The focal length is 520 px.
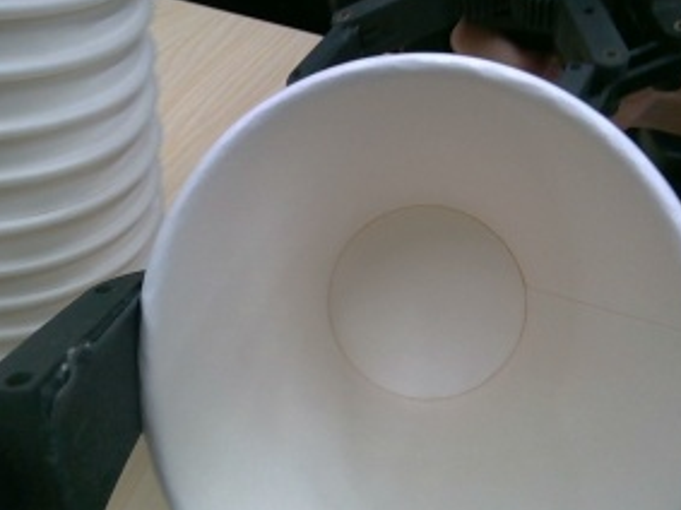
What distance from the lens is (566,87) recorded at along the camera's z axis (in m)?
0.146

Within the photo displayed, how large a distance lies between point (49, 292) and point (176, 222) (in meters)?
0.093

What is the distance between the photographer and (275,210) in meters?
0.073

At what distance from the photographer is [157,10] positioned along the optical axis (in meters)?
0.522

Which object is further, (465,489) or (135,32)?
(135,32)

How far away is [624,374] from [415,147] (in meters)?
0.041

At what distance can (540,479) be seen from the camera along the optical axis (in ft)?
0.242

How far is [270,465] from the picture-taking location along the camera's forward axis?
0.077m

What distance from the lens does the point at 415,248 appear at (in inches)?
3.48

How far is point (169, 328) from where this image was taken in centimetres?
6.8

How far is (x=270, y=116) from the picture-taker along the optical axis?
6.3 cm

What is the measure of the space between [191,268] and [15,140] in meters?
0.069

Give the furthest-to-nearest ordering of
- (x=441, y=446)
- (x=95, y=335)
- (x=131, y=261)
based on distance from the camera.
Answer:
(x=131, y=261), (x=441, y=446), (x=95, y=335)

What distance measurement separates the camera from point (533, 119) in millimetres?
61

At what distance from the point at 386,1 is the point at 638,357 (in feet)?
0.534

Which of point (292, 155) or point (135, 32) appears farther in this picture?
point (135, 32)

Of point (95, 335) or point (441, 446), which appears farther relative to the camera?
point (441, 446)

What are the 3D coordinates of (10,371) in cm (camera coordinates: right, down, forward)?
(-3.4, 1.2, 5.3)

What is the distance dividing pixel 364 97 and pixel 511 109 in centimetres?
1.7

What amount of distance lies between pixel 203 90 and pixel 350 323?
1.199 feet

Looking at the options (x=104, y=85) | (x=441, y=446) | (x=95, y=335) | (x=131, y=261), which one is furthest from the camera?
(x=131, y=261)

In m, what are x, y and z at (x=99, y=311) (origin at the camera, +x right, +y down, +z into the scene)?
(-0.029, 0.007, 0.063)

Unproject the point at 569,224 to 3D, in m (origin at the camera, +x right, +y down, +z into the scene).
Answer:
(0.031, -0.004, 0.071)
